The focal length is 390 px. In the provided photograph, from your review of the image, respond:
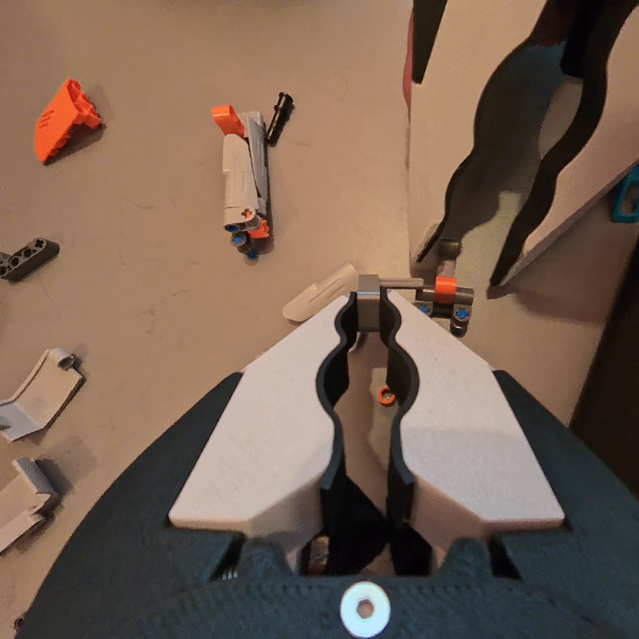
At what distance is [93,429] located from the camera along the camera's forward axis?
206 mm

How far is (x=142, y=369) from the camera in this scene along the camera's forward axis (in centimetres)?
20.5

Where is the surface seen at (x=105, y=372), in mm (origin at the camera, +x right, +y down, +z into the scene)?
(-103, 27, 210)

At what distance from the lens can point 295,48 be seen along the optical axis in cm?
21.2

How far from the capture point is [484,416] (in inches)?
3.05

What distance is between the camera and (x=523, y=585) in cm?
4.7

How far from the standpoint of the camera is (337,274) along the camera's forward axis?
0.181 metres

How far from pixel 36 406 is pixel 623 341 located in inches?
10.64

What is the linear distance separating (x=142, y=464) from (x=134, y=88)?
22.4cm

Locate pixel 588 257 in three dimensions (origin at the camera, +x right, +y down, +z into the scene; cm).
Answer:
(12.0, -2.7, 16.1)

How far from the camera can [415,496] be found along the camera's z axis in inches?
2.58

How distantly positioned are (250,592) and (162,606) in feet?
0.035

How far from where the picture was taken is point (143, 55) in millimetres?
233

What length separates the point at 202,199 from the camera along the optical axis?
0.212 m

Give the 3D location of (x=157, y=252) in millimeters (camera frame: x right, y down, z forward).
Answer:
(-79, -32, 213)
